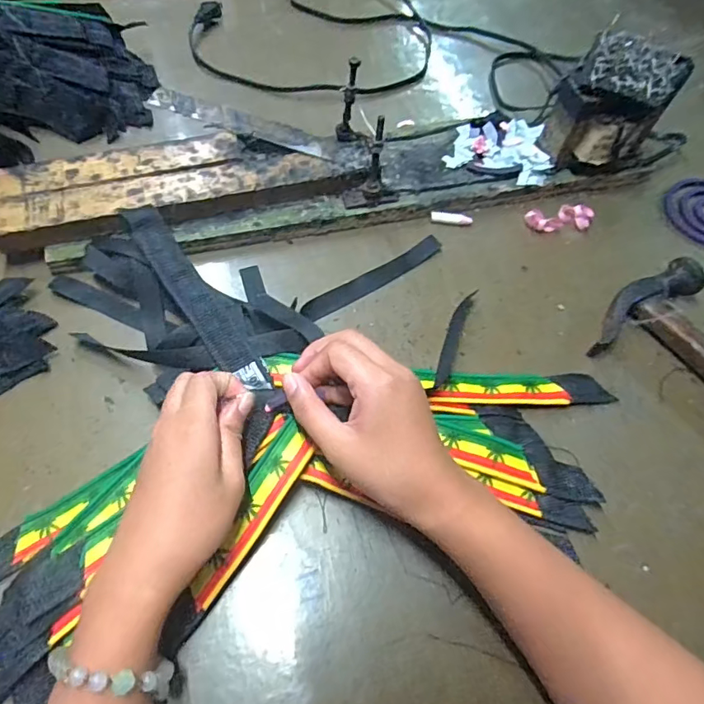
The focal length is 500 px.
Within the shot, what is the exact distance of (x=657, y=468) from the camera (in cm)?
37.5

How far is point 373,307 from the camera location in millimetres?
424

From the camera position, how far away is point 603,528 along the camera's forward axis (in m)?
0.35

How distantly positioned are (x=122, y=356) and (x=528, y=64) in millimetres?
591

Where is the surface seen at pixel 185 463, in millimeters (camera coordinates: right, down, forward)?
(-90, 60, 268)

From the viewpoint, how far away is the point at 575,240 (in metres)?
0.48

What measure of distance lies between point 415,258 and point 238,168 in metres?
0.17

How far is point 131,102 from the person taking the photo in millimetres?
508

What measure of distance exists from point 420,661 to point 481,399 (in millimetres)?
175

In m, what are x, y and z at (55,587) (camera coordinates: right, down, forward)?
(-0.173, 0.137, 0.286)

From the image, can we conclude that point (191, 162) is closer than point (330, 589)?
No

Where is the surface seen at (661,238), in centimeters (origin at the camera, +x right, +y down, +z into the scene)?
(29.3, -10.8, 49.7)

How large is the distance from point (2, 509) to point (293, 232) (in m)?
0.30

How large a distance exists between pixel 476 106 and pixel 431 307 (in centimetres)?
27.3

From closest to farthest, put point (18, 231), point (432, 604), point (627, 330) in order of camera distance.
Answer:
1. point (432, 604)
2. point (18, 231)
3. point (627, 330)

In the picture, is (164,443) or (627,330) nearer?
(164,443)

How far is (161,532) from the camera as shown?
0.25 metres

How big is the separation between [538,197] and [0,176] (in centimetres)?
48.3

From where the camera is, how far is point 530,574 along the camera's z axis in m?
0.28

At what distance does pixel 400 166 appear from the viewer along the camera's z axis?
0.48 meters

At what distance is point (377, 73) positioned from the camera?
0.58 meters

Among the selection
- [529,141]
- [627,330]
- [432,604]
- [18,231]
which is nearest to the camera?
[432,604]

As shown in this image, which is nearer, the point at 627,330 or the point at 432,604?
the point at 432,604
